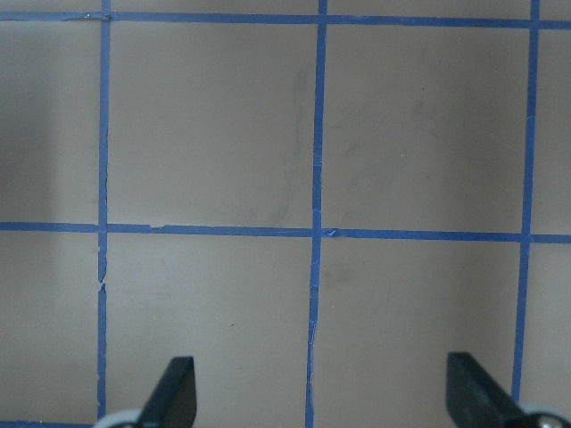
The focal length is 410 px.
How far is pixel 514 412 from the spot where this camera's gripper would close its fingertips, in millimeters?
71

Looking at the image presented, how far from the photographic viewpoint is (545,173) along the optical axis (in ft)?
1.53

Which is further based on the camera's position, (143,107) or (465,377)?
(143,107)

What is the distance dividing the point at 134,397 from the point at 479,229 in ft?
1.46

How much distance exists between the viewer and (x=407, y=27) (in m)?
0.46

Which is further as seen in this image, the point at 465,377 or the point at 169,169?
the point at 169,169

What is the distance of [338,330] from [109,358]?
269 mm

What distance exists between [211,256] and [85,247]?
0.477 ft

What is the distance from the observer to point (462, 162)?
46.6 cm

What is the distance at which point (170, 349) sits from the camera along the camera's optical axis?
0.48m

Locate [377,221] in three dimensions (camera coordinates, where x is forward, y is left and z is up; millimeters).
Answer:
(471, -104, -7)

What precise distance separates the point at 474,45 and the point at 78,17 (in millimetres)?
442

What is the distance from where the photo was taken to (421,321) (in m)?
0.48

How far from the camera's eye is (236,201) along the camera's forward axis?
1.545ft

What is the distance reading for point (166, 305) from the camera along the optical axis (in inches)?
18.82

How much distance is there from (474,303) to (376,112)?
0.806ft

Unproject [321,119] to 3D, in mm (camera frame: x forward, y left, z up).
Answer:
(465, -39, 108)

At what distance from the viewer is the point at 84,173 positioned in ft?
1.54

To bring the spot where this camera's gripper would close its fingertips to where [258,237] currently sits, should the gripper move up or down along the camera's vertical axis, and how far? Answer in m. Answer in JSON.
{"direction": "up", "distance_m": 0.032}

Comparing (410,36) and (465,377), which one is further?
(410,36)

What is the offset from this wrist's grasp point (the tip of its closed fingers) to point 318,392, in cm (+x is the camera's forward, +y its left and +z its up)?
(32.3, -2.4, -14.9)

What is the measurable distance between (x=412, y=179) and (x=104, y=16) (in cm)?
39.0

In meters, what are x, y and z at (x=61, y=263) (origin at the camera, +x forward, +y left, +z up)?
(0.475, 0.259, -0.055)

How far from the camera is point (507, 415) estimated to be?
108mm

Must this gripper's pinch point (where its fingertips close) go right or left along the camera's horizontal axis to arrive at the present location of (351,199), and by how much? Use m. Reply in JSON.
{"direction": "right", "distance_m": 0.061}
